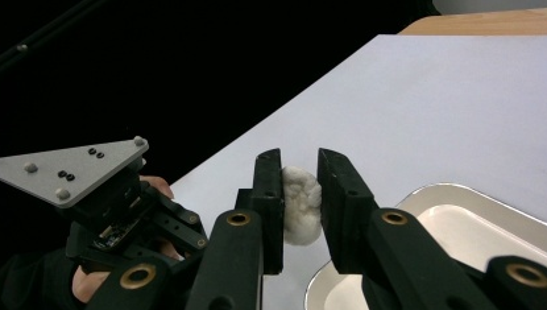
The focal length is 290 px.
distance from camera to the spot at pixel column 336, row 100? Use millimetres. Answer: About 444 millimetres
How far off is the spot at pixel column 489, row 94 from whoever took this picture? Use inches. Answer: About 11.3 inches
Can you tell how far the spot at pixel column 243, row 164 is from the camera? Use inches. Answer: About 17.6 inches
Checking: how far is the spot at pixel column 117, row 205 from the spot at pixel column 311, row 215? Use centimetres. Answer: About 14.2 centimetres
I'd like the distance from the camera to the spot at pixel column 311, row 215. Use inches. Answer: About 3.5 inches
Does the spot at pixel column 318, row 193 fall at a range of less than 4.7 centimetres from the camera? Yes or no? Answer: No
